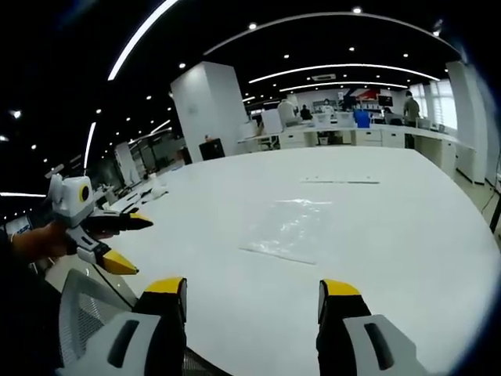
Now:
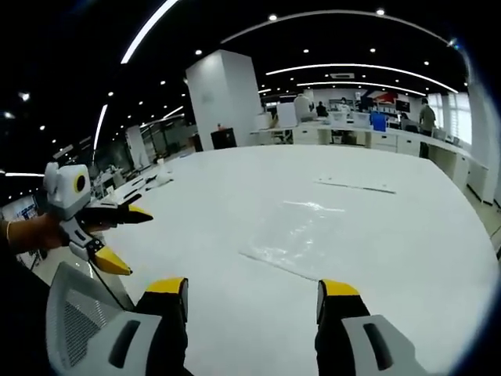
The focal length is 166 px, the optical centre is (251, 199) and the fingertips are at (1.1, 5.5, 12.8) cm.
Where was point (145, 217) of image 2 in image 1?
[146, 223]
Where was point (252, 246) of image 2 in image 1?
[249, 241]
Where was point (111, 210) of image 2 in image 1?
[114, 218]
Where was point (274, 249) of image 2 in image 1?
[269, 241]
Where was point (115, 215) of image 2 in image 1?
[118, 222]
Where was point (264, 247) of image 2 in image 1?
[260, 240]
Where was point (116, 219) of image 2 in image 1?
[118, 227]
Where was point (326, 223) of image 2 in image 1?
[317, 217]
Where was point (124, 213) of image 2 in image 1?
[126, 220]
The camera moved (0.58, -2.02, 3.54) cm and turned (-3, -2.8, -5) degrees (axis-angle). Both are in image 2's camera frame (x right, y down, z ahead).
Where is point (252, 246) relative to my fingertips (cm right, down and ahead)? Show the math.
Same point in image 1: (249, 241)
Lens distortion: small
Without the rotation = (249, 241) rotated by (3, 2.8, 5) degrees = (254, 232)
Disparity in y = 232 - 246 = -14 px
Pixels from centre = 232 - 199 = 33 px
Depth = (focal length * move down - pixels from centre * move ahead) / disparity = (166 * (-2.02) - 33 * 3.54) / (-14) = (-335.32 - 116.82) / (-14) = -452.14 / (-14) = 32.3 cm
Right of the camera ~ 0.3 cm
Down from the camera ~ 9.3 cm
Offset = (right, down, depth) - fingertips = (0.3, 9.3, 32.3) - (1.1, 5.5, 12.8) = (-0.8, 3.8, 19.5) cm
Between the fingers? no
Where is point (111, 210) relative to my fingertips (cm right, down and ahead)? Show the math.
Same point in image 1: (114, 218)
Lens distortion: too large to triangulate
Depth ~ 20.2 cm
Right of the camera ~ -23.3 cm
Down from the camera ~ 1.7 cm
Offset = (right, down, depth) - fingertips = (-23.3, 1.7, 20.2) - (1.1, 5.5, 12.8) = (-24.4, -3.8, 7.4) cm
Between the fingers? no
